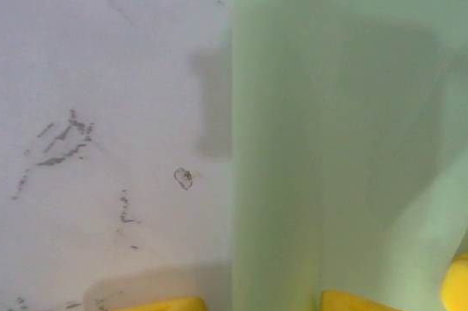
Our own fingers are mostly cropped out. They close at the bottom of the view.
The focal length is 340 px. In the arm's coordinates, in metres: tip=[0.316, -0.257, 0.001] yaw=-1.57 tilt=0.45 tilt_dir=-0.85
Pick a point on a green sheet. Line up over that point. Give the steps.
Green sheet: pixel (367, 101)
Spot straight below the gripper: (256, 307)
Offset right in the picture ≈ 0.031 m
Offset up in the picture ≈ 0.057 m
Picture right, in the arm's axes = (cos(yaw), sin(yaw)) = (cos(-1.57), sin(-1.57)) = (0.001, -1.000)
Picture up, in the arm's axes = (-sin(yaw), cos(yaw)) = (1.000, 0.001)
Move = offset right × picture right + offset up × picture up = 0.031 × (0.001, -1.000) + 0.057 × (1.000, 0.001) = (0.057, -0.031) m
New position = tip + move = (0.316, -0.257) + (0.057, -0.031) = (0.373, -0.288) m
Distance to move = √(0.057² + (-0.031)²) = 0.065 m
Already lined up (within 0.02 m)? 0.065 ≥ 0.02, so no
